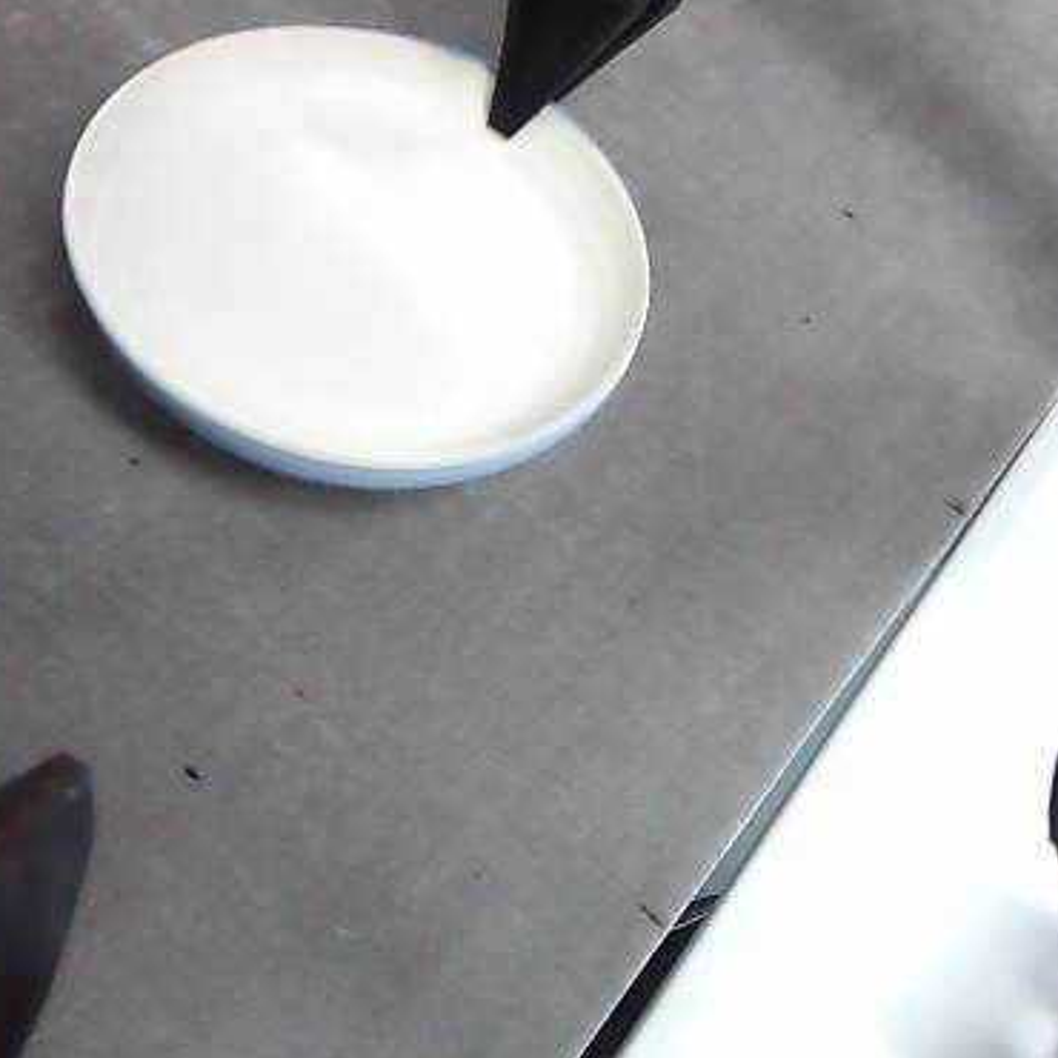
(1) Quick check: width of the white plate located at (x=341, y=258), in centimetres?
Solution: 22.1
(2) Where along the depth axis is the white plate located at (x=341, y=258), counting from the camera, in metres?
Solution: 0.523
